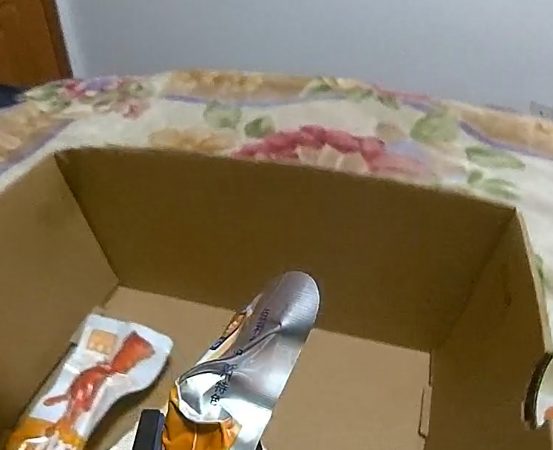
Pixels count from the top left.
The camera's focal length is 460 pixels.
Between the spot at x=143, y=222 and the spot at x=365, y=9, the one lying at greater depth is the spot at x=365, y=9.
The estimated depth of the spot at x=47, y=141 from the camera is 25.7 inches.
The straight-line distance between the spot at x=442, y=85 and the spot at x=365, y=9 is 14.1 inches.
